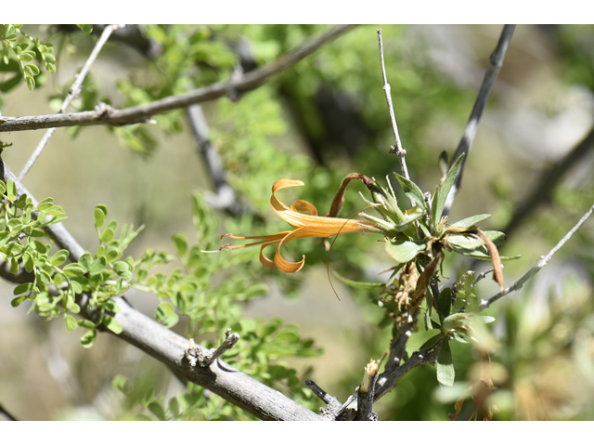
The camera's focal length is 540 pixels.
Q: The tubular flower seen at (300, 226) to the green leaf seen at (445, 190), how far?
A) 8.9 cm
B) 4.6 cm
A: B
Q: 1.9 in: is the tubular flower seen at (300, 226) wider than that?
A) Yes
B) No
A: B
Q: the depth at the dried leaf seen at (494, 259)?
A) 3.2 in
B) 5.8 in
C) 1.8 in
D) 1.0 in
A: B
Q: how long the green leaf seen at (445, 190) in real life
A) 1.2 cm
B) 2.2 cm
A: B
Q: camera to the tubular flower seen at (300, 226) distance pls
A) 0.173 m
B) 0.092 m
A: A
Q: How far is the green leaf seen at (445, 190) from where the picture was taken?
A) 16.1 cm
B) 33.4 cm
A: A
